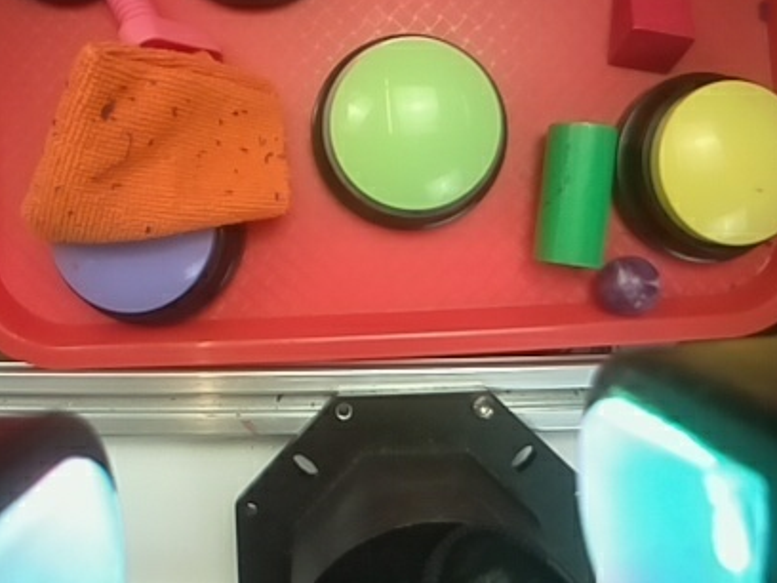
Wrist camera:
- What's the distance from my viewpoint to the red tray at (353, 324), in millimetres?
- roughly 287 millimetres
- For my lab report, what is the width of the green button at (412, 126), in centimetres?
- roughly 8.2 centimetres
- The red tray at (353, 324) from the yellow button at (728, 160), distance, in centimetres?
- roughly 17.5 centimetres
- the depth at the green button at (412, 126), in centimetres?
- roughly 26.6 centimetres
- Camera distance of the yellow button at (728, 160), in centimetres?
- roughly 25.6 centimetres
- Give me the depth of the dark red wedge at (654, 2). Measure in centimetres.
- roughly 27.3 centimetres
